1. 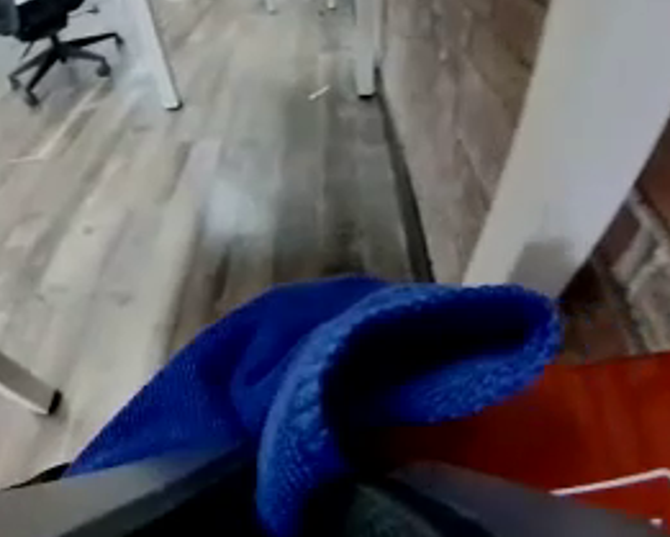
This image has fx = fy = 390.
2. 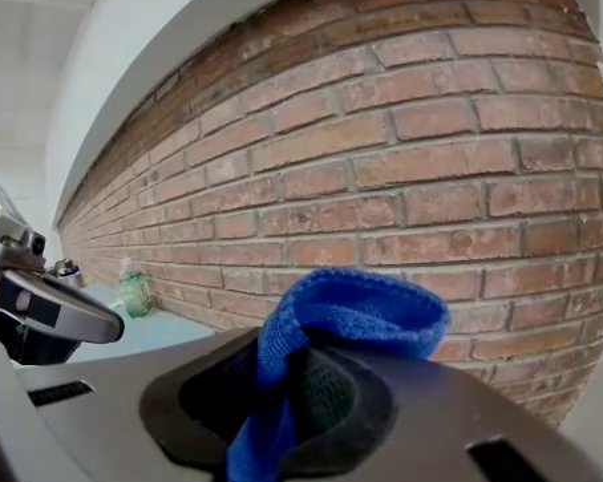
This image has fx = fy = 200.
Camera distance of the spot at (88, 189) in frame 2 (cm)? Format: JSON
{"estimate_cm": 78.8}

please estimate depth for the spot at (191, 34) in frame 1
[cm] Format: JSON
{"estimate_cm": 189.1}

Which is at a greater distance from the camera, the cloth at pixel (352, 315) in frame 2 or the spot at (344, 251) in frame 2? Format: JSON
{"estimate": "spot at (344, 251) in frame 2"}

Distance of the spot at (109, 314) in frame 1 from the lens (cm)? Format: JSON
{"estimate_cm": 78.2}

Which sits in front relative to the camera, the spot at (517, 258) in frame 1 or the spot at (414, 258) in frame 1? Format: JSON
{"estimate": "spot at (517, 258) in frame 1"}

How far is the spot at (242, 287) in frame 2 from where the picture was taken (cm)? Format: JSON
{"estimate_cm": 42.1}

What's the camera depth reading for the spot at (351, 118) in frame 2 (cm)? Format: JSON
{"estimate_cm": 27.5}

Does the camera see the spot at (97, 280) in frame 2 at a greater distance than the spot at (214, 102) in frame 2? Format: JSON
{"estimate": true}

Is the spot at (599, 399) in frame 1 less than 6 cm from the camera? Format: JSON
{"estimate": false}

